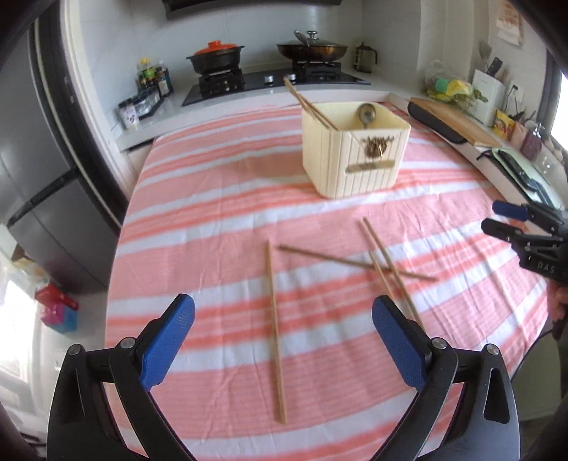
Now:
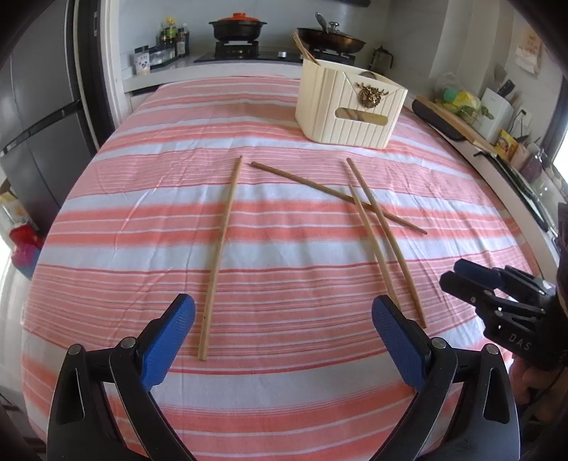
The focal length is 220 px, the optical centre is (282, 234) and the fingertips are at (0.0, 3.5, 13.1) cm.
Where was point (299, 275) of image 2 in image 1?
[340, 351]
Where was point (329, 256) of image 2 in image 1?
[360, 328]
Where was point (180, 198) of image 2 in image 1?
[226, 297]
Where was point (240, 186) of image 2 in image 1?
[276, 275]
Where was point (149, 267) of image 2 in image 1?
[223, 365]
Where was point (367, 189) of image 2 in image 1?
[384, 249]
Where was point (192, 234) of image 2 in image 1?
[249, 331]
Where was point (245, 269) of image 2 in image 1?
[300, 354]
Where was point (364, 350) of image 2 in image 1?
[393, 391]
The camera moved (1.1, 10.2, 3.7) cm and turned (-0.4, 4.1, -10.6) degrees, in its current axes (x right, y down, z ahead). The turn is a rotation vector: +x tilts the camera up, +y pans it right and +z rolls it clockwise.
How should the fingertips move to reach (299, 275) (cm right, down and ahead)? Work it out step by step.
In image 1: (340, 351)
Lens distortion: too large to triangulate
Depth by eye ≈ 18.3 cm
Right of the camera = (x − centre x) × depth / focal length = (299 − 282) × 18.3 / 220 = 1.4 cm
Down from the camera = (y − centre y) × depth / focal length = (275 − 234) × 18.3 / 220 = 3.4 cm
From the fingertips = (right, down, depth) − fingertips = (1.4, 3.4, 18.3) − (0.0, 3.5, 13.1) = (1.4, -0.1, 5.2) cm
Between the fingers? no
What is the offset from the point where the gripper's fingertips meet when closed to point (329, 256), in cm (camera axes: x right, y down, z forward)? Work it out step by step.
In image 1: (360, 328)
Lens distortion: too large to triangulate
Depth by eye ≈ 19.7 cm
Right of the camera = (x − centre x) × depth / focal length = (329 − 282) × 19.7 / 220 = 4.2 cm
Down from the camera = (y − centre y) × depth / focal length = (256 − 234) × 19.7 / 220 = 2.0 cm
From the fingertips = (right, down, depth) − fingertips = (4.2, 2.0, 19.7) − (0.0, 3.5, 13.1) = (4.2, -1.5, 6.6) cm
Between the fingers? no
